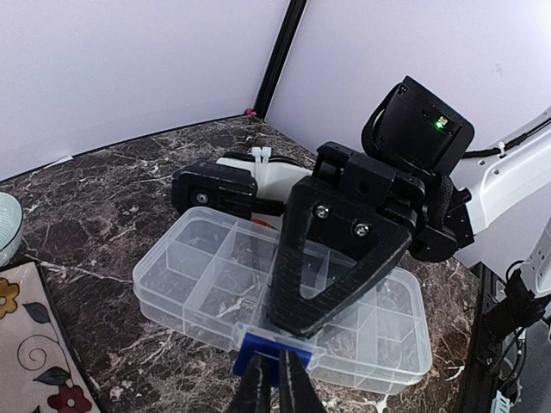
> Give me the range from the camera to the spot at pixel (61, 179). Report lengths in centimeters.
It's roughly 39.2 cm from the lens.
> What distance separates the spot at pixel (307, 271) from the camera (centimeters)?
It's about 13.1 cm away.
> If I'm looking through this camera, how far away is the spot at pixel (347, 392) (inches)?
11.3 in, roughly.
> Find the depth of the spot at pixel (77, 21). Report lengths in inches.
12.7 in.
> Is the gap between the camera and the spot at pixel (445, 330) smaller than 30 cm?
no
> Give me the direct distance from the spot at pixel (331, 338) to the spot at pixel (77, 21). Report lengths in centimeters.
About 50.7 cm.
